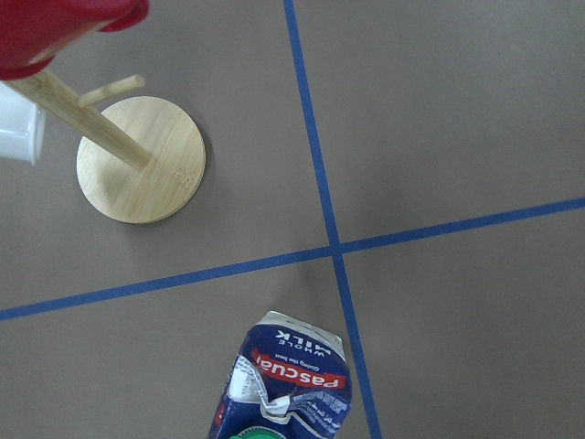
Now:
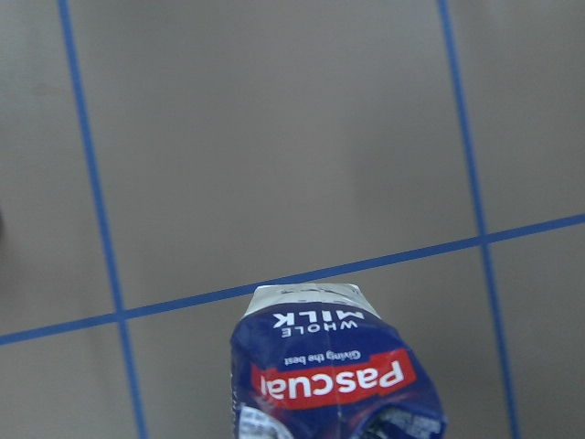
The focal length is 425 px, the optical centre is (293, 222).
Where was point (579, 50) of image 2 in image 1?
out of view
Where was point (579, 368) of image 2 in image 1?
out of view
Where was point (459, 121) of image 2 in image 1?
out of view
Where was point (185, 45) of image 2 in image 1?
out of view
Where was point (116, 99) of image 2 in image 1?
[330, 29]
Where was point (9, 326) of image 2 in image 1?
[213, 258]
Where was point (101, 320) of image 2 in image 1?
[311, 254]
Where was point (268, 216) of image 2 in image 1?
[492, 144]
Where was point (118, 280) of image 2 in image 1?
[330, 211]
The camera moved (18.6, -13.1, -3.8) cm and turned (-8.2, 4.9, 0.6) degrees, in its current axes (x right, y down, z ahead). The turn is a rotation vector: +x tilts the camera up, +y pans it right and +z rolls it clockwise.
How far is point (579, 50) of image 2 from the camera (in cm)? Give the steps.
Same point in image 1: out of view, so can't triangulate
Depth ~ 46.4 cm
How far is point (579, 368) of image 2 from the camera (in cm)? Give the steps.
Same point in image 1: out of view, so can't triangulate
Depth ~ 47.0 cm
